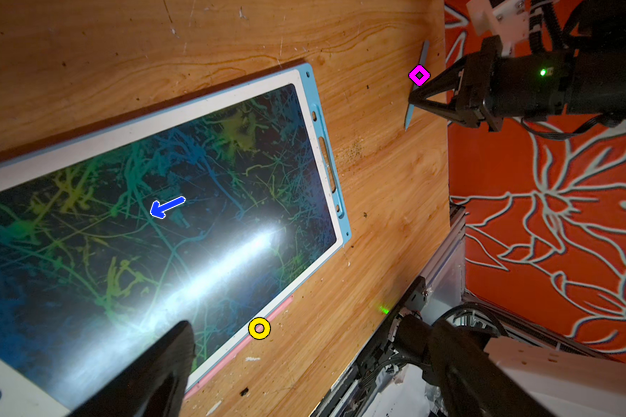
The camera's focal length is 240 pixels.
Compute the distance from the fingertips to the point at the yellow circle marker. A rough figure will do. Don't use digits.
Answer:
one hundred sixty millimetres
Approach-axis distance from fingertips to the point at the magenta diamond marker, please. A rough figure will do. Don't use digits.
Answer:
three hundred fifteen millimetres
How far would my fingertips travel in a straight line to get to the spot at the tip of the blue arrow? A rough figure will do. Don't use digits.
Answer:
one hundred thirty millimetres
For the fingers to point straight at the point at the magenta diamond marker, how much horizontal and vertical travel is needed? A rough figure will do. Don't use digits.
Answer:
right one hundred fifty-four millimetres / up eighty millimetres
